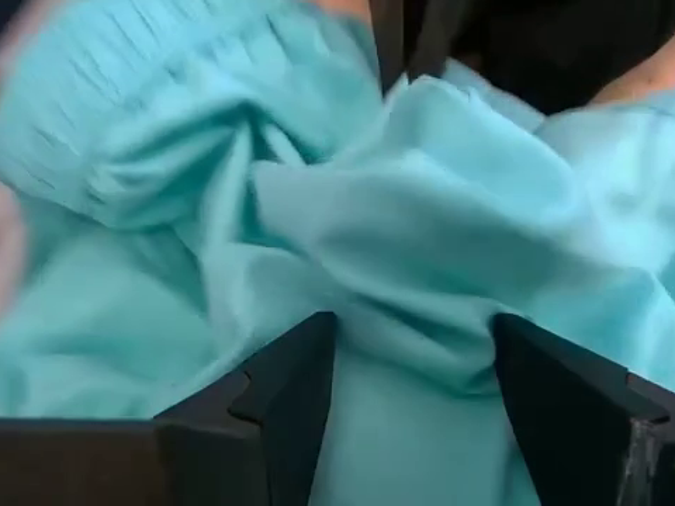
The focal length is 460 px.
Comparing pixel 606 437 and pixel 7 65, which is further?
pixel 7 65

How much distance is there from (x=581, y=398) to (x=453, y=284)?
4.7 centimetres

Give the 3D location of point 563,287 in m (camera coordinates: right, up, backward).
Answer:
(0.055, -0.008, -0.107)

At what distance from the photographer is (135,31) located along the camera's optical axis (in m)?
0.166

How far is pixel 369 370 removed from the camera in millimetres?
115

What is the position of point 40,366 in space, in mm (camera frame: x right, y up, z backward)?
(-106, -41, -166)

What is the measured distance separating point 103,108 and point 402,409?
0.466 ft

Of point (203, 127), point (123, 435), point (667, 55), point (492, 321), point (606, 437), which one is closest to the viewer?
point (123, 435)

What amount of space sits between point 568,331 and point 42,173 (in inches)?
7.09

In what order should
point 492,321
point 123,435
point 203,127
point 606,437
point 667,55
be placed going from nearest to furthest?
point 123,435
point 606,437
point 492,321
point 203,127
point 667,55

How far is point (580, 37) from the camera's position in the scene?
0.200m

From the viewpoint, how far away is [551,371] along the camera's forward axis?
2.94 inches

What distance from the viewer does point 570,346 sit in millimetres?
81

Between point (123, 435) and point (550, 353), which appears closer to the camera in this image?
point (123, 435)

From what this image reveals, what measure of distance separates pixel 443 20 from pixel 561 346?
122mm

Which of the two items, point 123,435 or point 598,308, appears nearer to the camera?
point 123,435

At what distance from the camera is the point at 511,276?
0.107 metres

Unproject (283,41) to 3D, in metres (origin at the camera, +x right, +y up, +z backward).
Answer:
(-0.020, 0.081, -0.175)

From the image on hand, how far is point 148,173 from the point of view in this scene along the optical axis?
16.3 centimetres

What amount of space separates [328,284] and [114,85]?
0.366 feet

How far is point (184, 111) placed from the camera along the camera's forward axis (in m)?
0.159

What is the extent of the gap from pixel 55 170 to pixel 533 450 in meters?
0.175

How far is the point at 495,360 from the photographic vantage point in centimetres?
10.1
